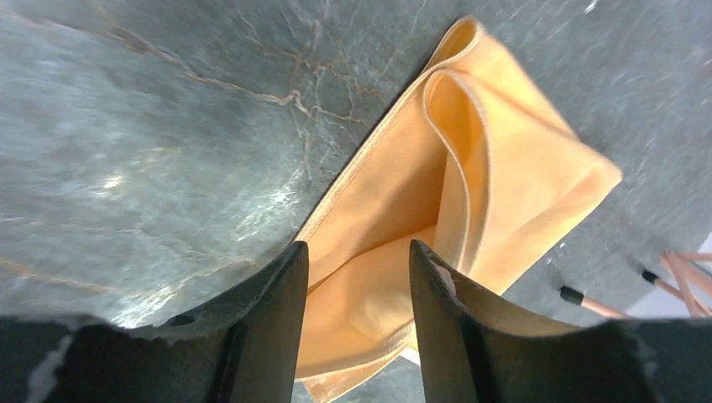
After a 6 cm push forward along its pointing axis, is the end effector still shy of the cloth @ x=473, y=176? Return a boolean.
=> false
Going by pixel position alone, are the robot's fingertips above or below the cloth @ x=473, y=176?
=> In the photo, the robot's fingertips are below the cloth @ x=473, y=176.
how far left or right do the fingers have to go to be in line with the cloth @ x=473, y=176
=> From here, 5.3 cm right.
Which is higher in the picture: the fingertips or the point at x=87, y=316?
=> The fingertips are higher in the picture.
